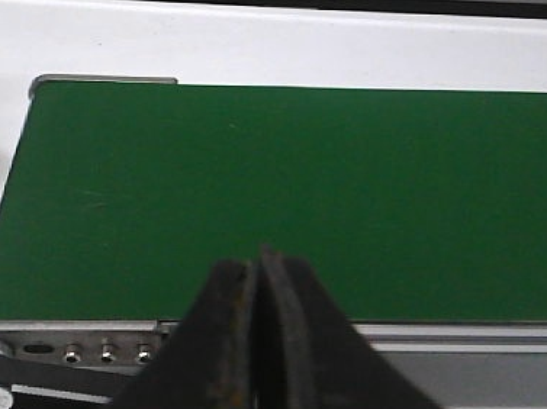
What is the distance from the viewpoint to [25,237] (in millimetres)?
317

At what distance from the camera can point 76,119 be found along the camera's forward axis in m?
0.37

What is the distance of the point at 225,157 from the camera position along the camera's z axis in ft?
1.18

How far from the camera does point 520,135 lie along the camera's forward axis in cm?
38.6

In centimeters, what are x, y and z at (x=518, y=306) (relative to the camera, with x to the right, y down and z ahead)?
(10.4, 4.3, 31.3)

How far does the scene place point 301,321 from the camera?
9.5 centimetres

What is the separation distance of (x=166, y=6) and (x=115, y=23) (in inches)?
1.82

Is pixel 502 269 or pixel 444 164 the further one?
pixel 444 164

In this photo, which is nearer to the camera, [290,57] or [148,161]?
[148,161]

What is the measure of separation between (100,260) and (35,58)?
0.25 m

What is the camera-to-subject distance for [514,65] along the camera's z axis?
53.9 cm

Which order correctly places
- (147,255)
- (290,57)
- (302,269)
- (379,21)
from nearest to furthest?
1. (302,269)
2. (147,255)
3. (290,57)
4. (379,21)

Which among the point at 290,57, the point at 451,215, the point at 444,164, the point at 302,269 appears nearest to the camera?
the point at 302,269

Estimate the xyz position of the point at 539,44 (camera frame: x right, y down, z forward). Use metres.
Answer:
(0.209, -0.126, 0.560)

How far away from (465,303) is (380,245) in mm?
44

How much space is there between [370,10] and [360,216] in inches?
11.50

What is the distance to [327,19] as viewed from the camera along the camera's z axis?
0.56 meters

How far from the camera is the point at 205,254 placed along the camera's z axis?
319 millimetres

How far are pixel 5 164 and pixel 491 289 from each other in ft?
0.95

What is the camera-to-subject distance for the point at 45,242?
316 mm

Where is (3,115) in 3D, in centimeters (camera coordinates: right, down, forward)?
(-17.8, -5.9, 46.3)

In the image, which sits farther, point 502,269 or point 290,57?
point 290,57

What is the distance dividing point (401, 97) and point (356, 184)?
7.5 cm
